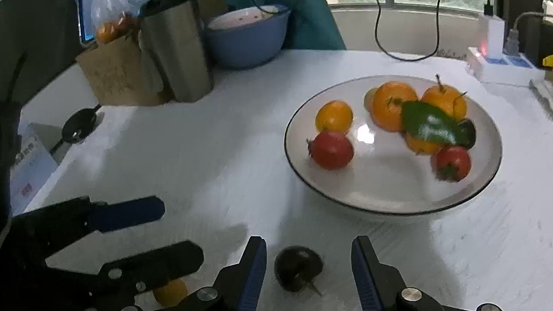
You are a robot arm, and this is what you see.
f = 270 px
### Quick one: is the dark round fruit located at column 298, row 266 under 5 centimetres wide? (yes/no)
yes

### Who is nearer to the camera, the dark round fruit located at column 298, row 266 or the steel tumbler located at column 178, row 54?
the dark round fruit

### Could you tell me how far apart the dark round fruit located at column 298, row 266 and the blue bowl located at column 249, row 34 really are? Roughly is fine. Say it as you would aloud.
thirty-two centimetres

